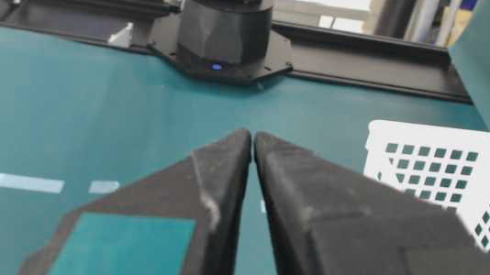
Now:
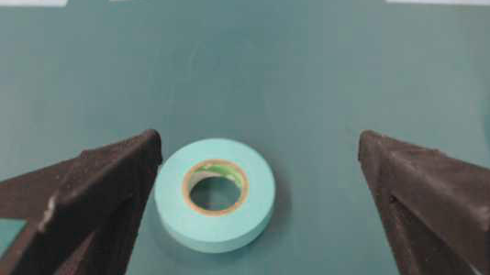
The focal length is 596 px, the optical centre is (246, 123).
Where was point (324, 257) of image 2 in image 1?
out of view
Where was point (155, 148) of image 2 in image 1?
on the gripper
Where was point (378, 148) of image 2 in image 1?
on the gripper
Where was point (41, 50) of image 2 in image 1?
[42, 219]
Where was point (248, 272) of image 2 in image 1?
out of view
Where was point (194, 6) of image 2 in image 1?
hidden
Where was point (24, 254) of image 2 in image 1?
on the gripper
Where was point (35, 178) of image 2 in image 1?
on the gripper
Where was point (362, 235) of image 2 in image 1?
out of view
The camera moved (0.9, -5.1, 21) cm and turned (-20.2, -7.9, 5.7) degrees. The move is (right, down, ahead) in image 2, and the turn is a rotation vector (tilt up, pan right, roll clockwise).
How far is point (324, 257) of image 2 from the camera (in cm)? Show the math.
In image 1: out of view, so can't triangulate
Depth ≈ 25.8 cm
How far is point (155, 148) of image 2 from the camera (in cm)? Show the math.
In image 1: it moves with the camera, so can't triangulate
Depth ≈ 15.2 cm
